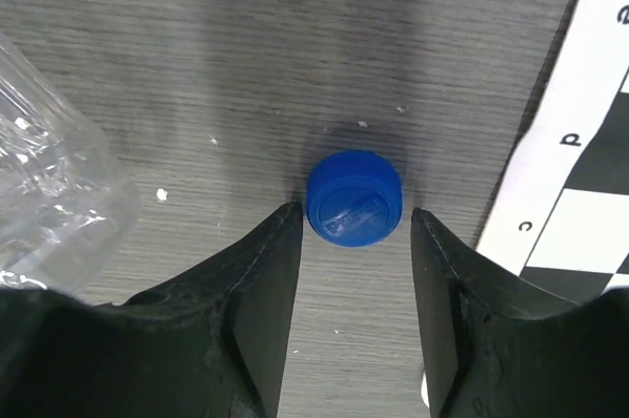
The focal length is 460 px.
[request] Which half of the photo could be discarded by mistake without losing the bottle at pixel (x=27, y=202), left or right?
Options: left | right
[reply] right
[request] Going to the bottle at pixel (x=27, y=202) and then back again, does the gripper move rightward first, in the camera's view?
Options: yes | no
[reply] no
